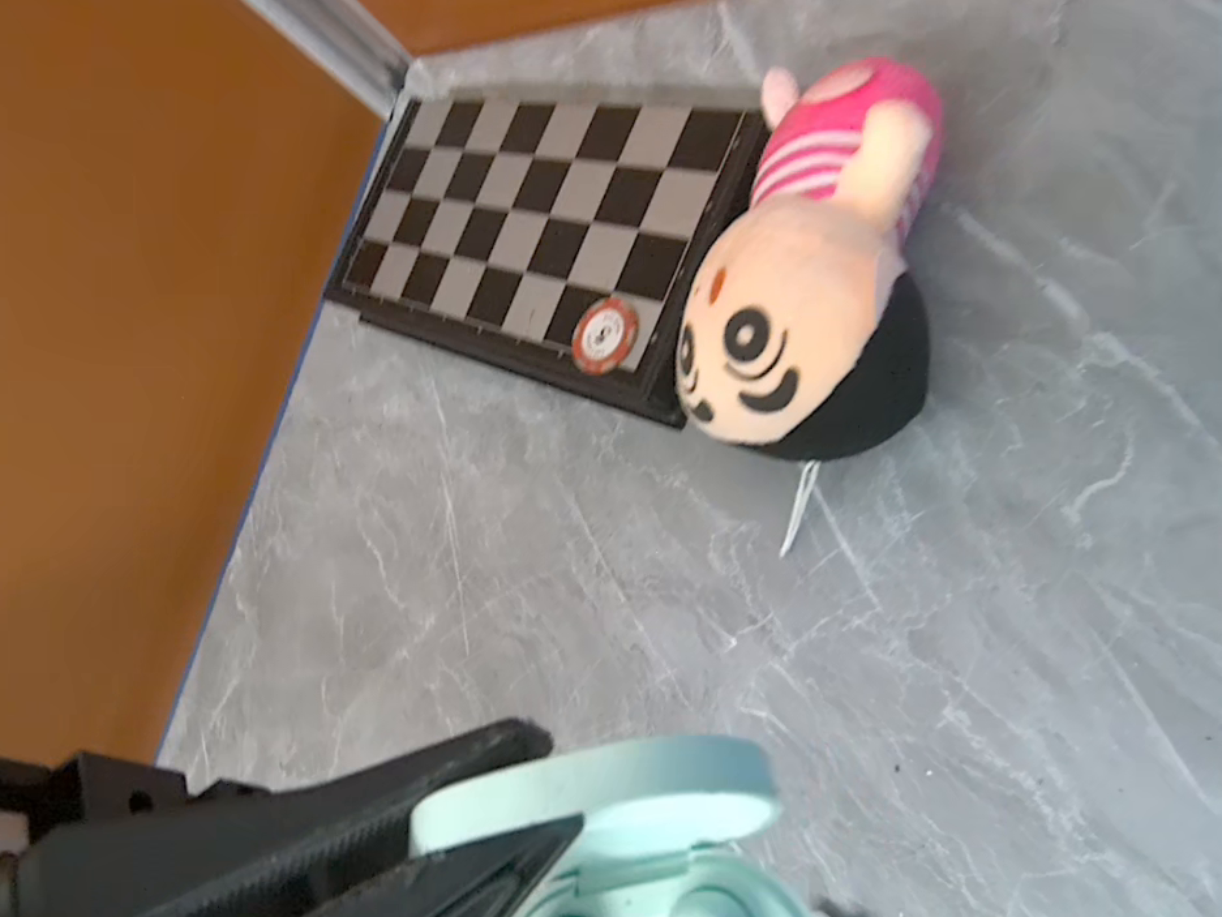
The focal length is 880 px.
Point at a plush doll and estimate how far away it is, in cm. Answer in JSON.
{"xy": [805, 335], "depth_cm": 34.0}
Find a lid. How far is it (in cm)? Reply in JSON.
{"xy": [684, 792], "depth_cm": 12.2}
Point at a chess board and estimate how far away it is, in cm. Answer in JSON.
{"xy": [535, 210], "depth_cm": 53.7}
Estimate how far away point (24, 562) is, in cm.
63.5
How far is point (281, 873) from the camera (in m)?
0.13
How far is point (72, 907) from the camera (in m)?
0.13
